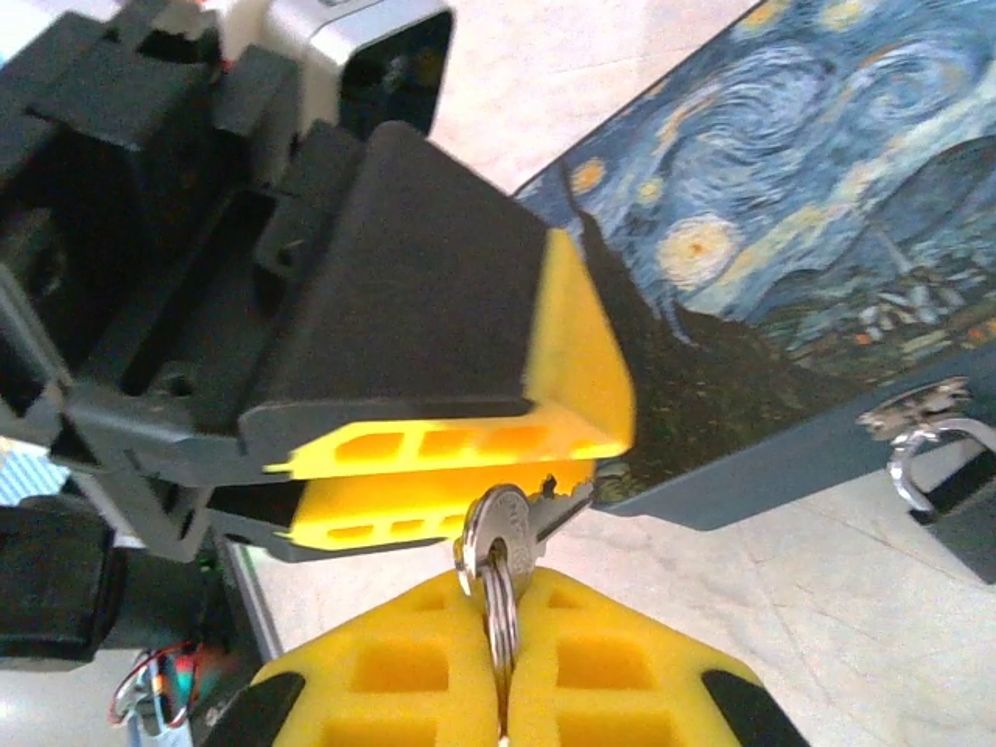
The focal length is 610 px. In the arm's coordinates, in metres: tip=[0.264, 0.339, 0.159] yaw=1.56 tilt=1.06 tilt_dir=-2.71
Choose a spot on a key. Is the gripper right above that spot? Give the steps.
Key: pixel (501, 537)
Spot straight below the gripper: (774, 638)
Offset right in the image ≈ 0.009 m, ignoring height (the point only appears left of the landing spot because of the viewpoint)
Offset up in the image ≈ 0.007 m
Image right, in the arm's axes = (cos(yaw), sin(yaw)) = (cos(1.56), sin(1.56)) = (0.011, 1.000)
Image up, in the arm's axes = (-sin(yaw), cos(yaw)) = (-1.000, 0.011)
Move = offset right × image right + offset up × image up = 0.009 × (0.011, 1.000) + 0.007 × (-1.000, 0.011) = (-0.007, 0.009) m
New position = tip + move = (0.264, 0.339) + (-0.007, 0.009) = (0.257, 0.348) m
Length of the move = √((-0.007)² + 0.009²) = 0.011 m
Lined up (within 0.02 m)? 0.011 < 0.02, so yes
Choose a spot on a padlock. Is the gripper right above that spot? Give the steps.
Padlock: pixel (965, 495)
Spot straight below the gripper: (774, 638)
Offset right in the image ≈ 0.062 m
Offset up in the image ≈ 0.031 m
Image right, in the arm's axes = (cos(yaw), sin(yaw)) = (cos(1.56), sin(1.56)) = (0.011, 1.000)
Image up, in the arm's axes = (-sin(yaw), cos(yaw)) = (-1.000, 0.011)
Move = offset right × image right + offset up × image up = 0.062 × (0.011, 1.000) + 0.031 × (-1.000, 0.011) = (-0.030, 0.062) m
New position = tip + move = (0.264, 0.339) + (-0.030, 0.062) = (0.234, 0.401) m
Length of the move = √((-0.030)² + 0.062²) = 0.069 m
Lined up (within 0.02 m)? 0.069 ≥ 0.02, so no
